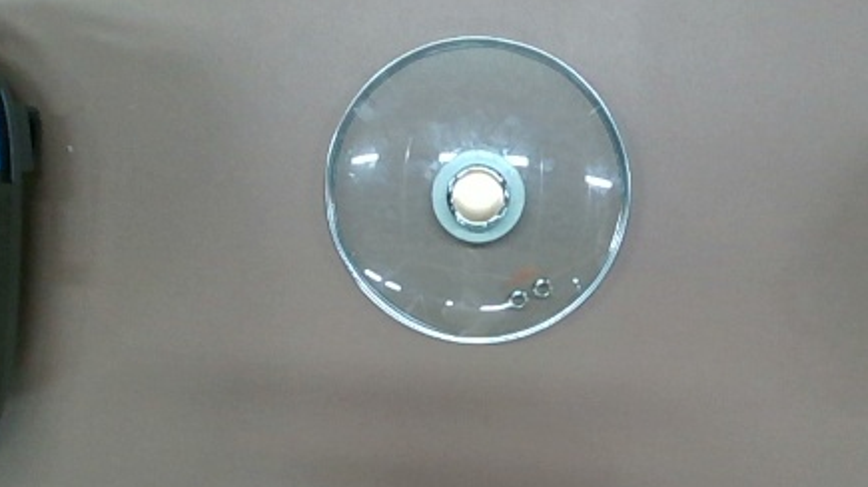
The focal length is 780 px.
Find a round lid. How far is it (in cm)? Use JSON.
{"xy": [477, 176], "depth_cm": 58.8}
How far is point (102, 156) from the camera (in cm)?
60.5
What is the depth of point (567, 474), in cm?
64.5
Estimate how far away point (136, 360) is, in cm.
62.8
